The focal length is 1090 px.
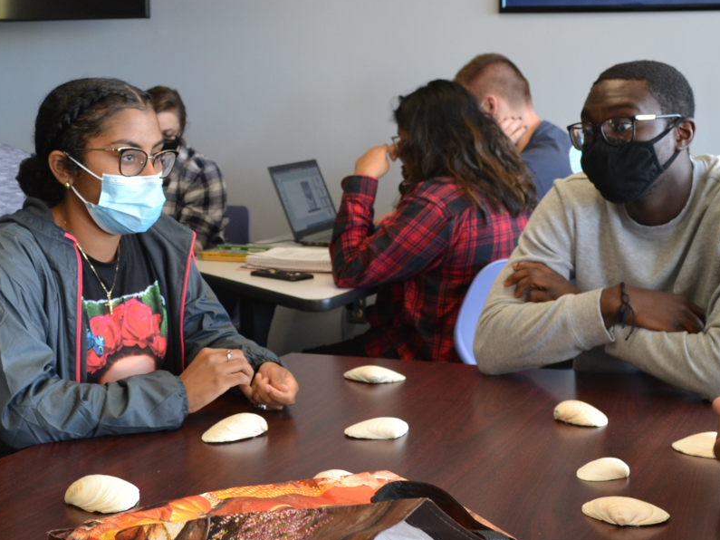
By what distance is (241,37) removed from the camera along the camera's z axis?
15.1 ft

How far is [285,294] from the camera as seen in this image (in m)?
3.09

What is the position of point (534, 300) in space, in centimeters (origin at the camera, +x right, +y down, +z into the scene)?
(32, 5, 203)

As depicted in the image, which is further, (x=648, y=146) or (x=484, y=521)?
(x=648, y=146)

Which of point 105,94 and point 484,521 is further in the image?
point 105,94

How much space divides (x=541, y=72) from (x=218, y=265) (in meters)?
1.49

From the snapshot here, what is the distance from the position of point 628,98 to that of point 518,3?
88.7 inches

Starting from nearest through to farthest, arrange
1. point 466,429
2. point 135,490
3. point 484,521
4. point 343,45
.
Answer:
point 484,521, point 135,490, point 466,429, point 343,45

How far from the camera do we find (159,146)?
1959mm

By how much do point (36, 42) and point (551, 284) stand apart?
140 inches

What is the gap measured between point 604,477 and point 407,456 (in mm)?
252

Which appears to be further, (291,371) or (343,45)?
(343,45)

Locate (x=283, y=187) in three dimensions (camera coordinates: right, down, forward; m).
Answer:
(-0.29, -0.32, 4.14)

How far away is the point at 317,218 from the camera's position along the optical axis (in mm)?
4290

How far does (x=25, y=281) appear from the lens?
68.4 inches

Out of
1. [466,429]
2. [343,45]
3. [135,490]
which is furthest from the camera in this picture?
[343,45]

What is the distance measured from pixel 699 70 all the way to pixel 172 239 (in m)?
2.59

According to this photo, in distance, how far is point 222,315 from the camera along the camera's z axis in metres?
2.06

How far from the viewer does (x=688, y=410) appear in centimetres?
169

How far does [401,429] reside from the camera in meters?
1.53

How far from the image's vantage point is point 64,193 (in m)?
1.92

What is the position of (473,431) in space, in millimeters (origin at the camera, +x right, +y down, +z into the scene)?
(159, 228, 1571)

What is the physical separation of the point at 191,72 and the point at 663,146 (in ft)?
10.1
